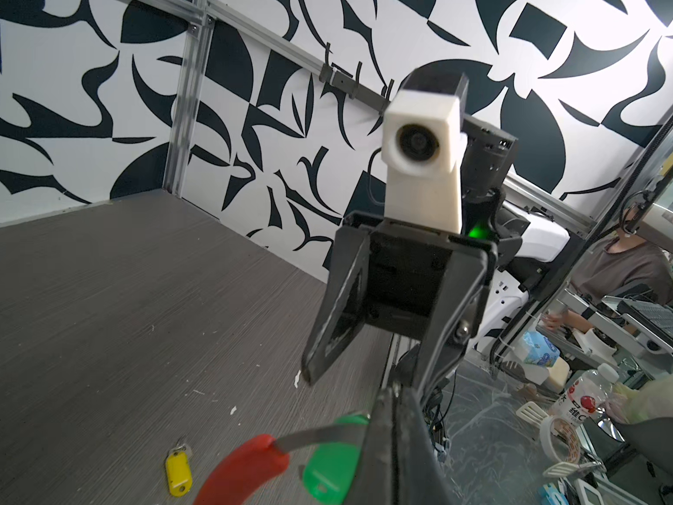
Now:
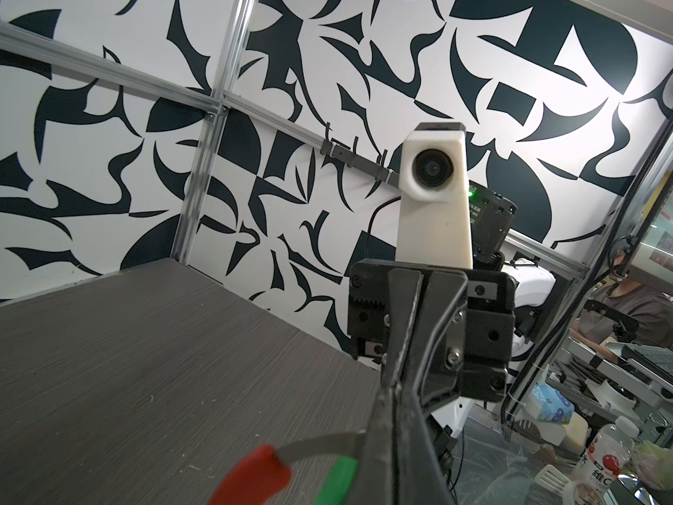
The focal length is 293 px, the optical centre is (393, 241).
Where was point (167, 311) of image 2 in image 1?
[163, 244]
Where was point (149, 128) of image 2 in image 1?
[124, 38]
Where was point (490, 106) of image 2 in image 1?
[513, 33]
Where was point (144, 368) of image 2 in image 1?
[143, 299]
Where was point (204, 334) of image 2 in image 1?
[202, 269]
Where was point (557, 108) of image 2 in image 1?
[589, 39]
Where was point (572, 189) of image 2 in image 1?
[591, 136]
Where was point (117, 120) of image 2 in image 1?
[85, 26]
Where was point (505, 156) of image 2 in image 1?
[524, 94]
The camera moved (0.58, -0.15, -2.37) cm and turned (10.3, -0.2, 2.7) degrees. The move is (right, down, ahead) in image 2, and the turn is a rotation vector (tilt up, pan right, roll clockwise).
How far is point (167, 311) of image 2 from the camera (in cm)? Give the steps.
In image 1: (163, 244)
Lens distortion: small
Corrected for the turn = (163, 244) rotated by (-10.3, 0.2, -2.7) degrees = (161, 308)
Parallax in x = 161 − 167 = -6 px, too small to triangulate
Estimated depth ≈ 64.3 cm
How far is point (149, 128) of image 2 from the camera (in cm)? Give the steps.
In image 1: (124, 38)
Lens distortion: small, but non-square pixels can throw off triangulation
Estimated depth ≈ 64.9 cm
